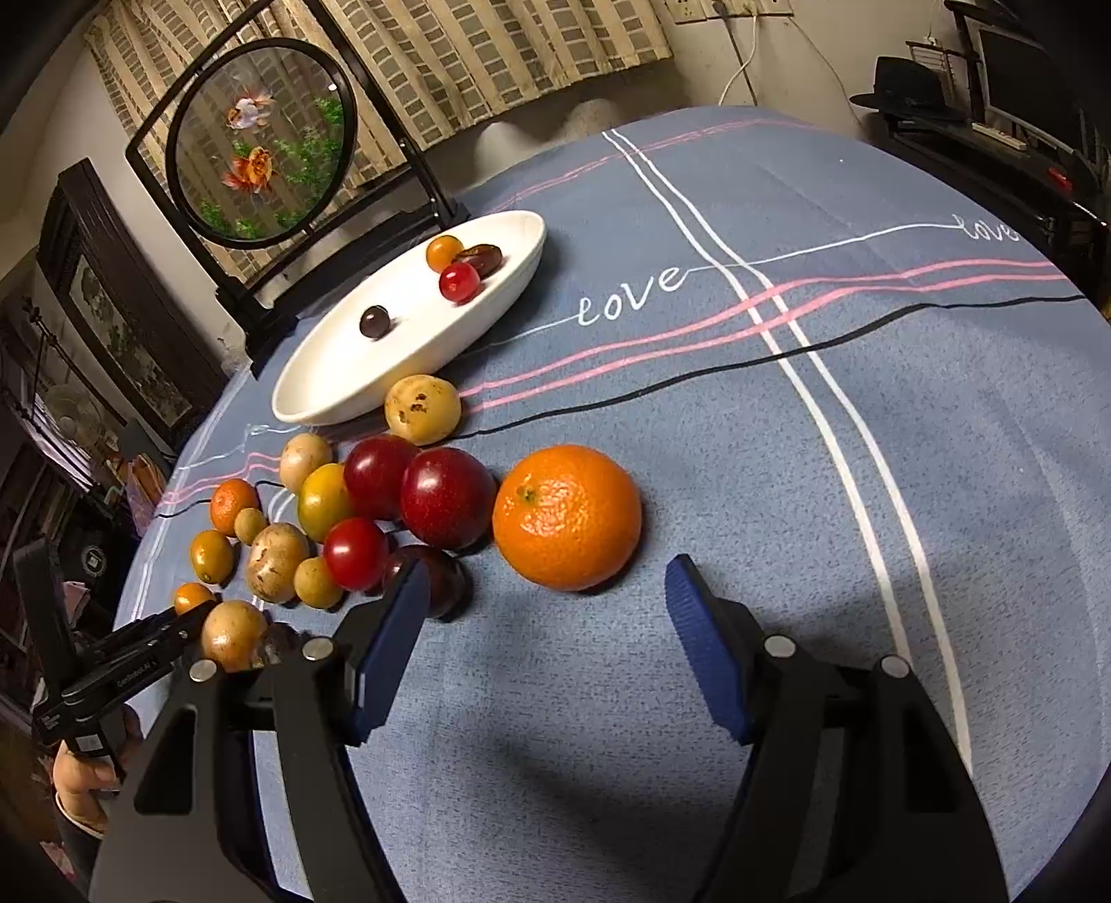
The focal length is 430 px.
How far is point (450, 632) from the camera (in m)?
0.146
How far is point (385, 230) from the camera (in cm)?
45.8
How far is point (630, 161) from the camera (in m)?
0.351
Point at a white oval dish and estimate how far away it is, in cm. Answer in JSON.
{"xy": [341, 374], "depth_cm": 32.7}
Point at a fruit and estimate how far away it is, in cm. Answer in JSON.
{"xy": [569, 509], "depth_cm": 11.7}
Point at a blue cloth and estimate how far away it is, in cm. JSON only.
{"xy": [904, 487], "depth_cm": 9.9}
